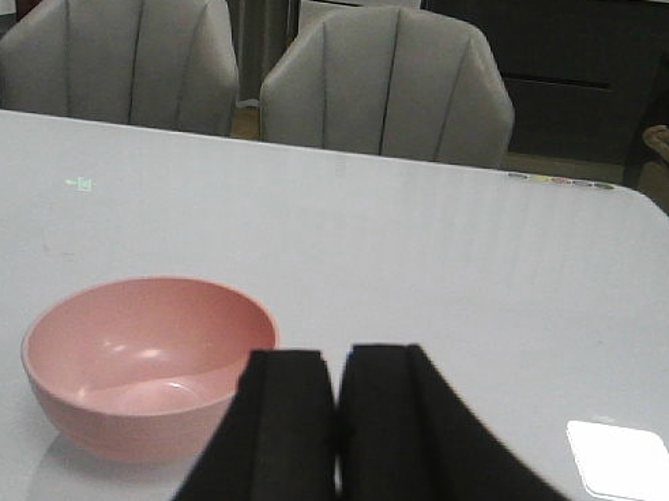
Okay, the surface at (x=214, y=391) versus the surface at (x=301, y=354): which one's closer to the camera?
The surface at (x=301, y=354)

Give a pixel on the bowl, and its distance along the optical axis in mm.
(x=146, y=366), 422 mm

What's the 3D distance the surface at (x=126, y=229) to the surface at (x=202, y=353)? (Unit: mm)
249 mm

